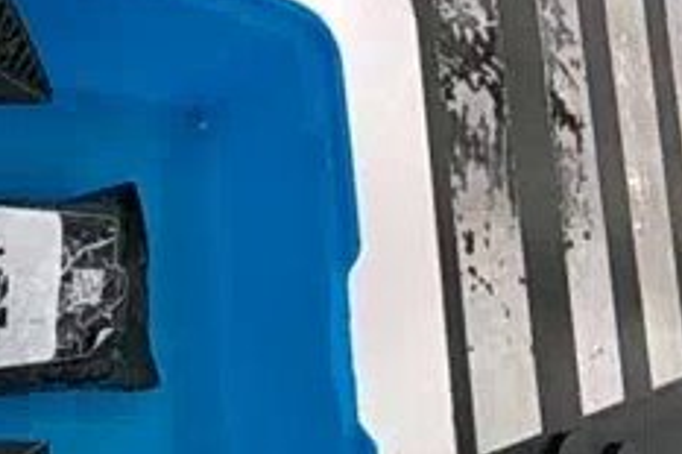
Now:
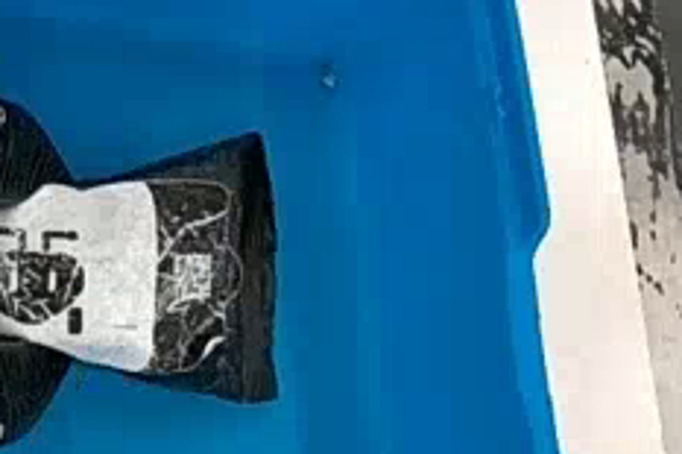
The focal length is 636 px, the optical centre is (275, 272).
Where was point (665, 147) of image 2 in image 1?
[502, 165]
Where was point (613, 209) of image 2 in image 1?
[426, 230]
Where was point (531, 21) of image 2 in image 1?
[368, 79]
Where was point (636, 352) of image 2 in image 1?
[434, 345]
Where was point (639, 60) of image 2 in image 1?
[484, 85]
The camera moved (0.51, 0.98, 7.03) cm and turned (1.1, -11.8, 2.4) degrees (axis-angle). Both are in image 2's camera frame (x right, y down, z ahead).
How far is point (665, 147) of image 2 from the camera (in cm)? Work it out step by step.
Same point in image 1: (502, 165)
Lens distortion: small
With the camera's turn undone = (502, 165) rotated by (-1.1, 11.8, -2.4) degrees = (658, 154)
Shift in x = 658 − 665 = -7 px, too small to triangulate
Depth ≈ 185.2 cm
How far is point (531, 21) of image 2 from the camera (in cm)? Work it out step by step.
Same point in image 1: (368, 79)
Lens distortion: small
With the camera's turn undone = (368, 79) rotated by (-1.1, 11.8, -2.4) degrees = (498, 76)
Shift in y = 76 − 21 = 55 px
Pixels from centre = 76 − 272 = -196 px
Depth = (focal length × move down − pixels from centre × move ahead) / shift = (636 × 0.98 − (-196) × 7.03) / 55 = (623.28 − (-1377.88)) / 55 = 2001.16 / 55 = 36.4 cm
